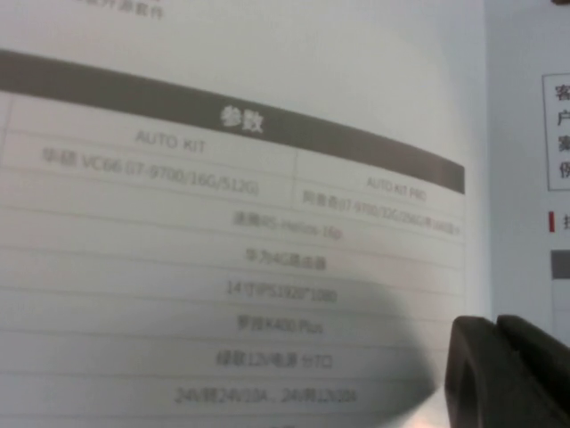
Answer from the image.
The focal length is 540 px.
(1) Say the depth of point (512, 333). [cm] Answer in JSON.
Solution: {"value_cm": 10.1}
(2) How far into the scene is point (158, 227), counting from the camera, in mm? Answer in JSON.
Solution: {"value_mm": 111}
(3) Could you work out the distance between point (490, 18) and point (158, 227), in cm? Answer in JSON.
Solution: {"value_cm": 11.1}
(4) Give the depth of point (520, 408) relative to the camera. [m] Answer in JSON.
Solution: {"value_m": 0.076}
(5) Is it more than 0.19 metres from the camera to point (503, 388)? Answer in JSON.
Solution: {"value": false}
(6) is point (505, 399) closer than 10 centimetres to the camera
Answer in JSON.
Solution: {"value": true}
